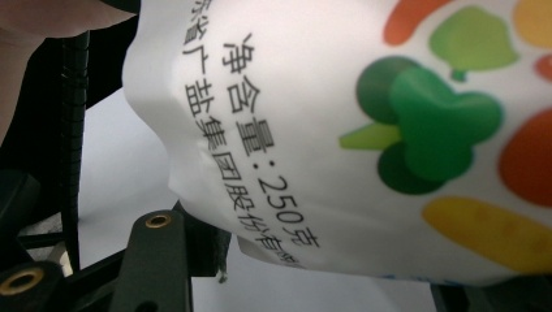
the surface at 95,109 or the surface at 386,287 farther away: surface at 95,109
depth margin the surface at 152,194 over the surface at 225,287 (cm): 7
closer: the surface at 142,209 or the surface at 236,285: surface at 236,285
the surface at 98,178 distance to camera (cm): 25
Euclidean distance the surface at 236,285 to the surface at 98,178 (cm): 18
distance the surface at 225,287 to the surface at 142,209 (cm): 10
